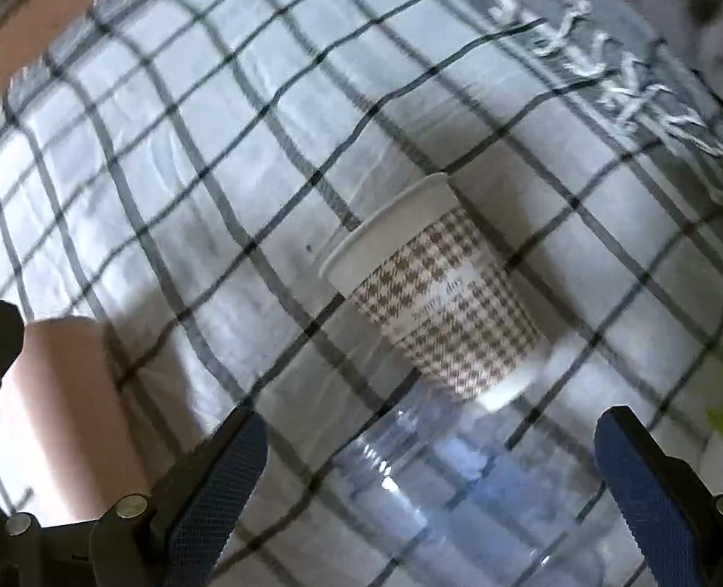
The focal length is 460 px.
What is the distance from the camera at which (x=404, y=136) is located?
250 mm

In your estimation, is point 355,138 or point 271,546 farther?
point 355,138

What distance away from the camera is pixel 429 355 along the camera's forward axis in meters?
0.18

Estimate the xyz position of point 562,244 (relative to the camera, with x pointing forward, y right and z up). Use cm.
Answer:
(23.4, 11.1, 2.7)

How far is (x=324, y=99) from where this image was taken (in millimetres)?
259

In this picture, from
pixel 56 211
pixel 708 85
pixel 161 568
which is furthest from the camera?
pixel 56 211

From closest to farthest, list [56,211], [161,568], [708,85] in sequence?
[161,568] → [708,85] → [56,211]

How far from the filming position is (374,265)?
175mm

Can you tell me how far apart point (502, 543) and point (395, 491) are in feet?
0.21

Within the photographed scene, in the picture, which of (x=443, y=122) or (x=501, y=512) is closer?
(x=501, y=512)

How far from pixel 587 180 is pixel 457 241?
124 mm

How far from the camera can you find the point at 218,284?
0.786 feet

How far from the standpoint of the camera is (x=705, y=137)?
8.29 inches

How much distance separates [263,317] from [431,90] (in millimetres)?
167

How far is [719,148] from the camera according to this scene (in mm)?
207

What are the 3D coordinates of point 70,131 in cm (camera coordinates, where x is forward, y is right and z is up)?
(26.7, -21.7, 11.4)

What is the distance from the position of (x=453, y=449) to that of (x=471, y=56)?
23.9 centimetres

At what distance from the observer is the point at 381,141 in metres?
0.25

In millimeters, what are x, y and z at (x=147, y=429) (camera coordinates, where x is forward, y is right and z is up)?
(225, -121, -74)

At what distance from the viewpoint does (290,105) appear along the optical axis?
26.0 cm

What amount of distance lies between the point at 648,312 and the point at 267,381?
214 mm

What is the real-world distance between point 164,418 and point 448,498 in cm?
15.6

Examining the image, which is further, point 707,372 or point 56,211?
point 56,211
